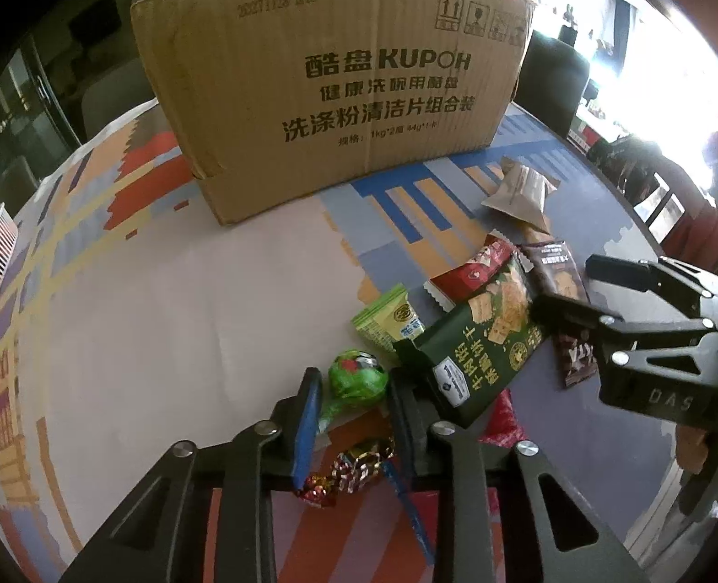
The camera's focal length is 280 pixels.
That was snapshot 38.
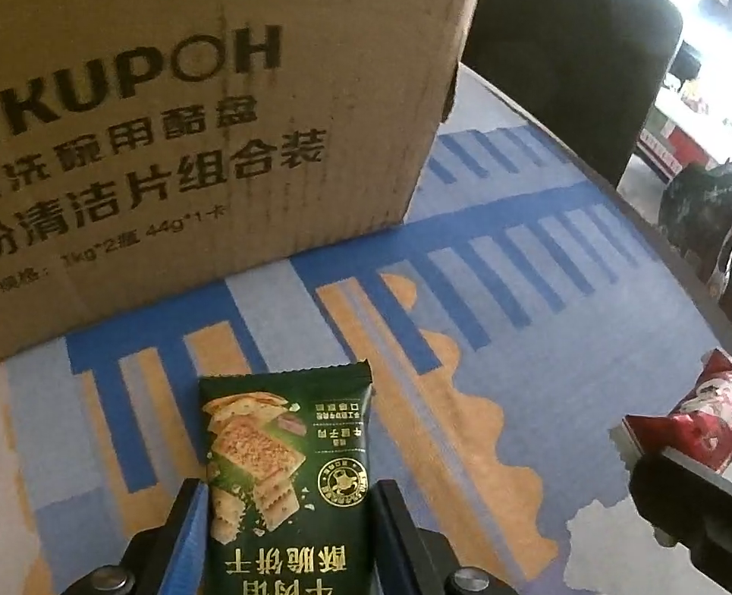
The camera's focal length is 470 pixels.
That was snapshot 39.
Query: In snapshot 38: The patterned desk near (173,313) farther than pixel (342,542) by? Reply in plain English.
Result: The gap is 50 millimetres.
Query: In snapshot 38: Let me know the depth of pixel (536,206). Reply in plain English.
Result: About 152 millimetres from the camera.
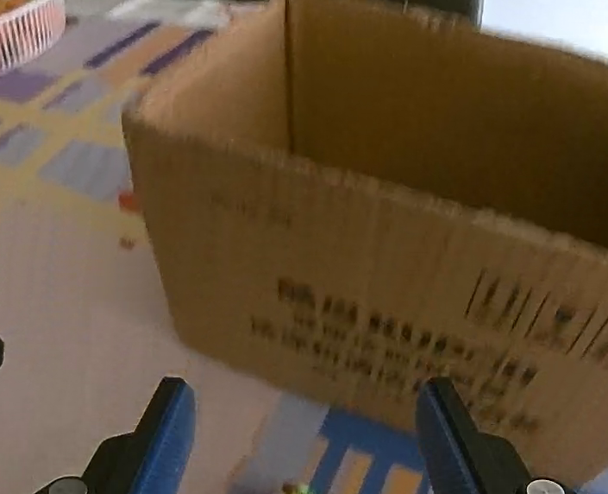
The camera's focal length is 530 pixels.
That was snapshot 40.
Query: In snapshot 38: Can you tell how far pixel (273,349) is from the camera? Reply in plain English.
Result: The camera is 133 millimetres from pixel (273,349).
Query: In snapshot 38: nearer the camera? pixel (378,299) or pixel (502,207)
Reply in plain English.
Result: It's pixel (378,299).
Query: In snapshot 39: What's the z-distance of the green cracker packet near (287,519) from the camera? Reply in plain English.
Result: Around 107 millimetres.
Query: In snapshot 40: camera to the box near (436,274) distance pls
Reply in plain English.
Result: Approximately 163 millimetres.
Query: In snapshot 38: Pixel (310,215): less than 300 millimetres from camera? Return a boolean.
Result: true
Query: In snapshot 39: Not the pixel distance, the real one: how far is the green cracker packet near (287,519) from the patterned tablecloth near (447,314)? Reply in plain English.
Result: Around 97 millimetres, point to point.
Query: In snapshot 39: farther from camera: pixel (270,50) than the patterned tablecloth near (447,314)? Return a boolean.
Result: false
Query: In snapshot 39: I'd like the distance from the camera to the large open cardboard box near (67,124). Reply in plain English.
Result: I'd say 85 millimetres.
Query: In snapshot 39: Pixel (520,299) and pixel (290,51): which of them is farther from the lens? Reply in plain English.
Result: pixel (520,299)
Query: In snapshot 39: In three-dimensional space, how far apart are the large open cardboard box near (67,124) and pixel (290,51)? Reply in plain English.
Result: Somewhere around 55 millimetres.
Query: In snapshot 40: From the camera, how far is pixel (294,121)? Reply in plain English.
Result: About 332 millimetres.
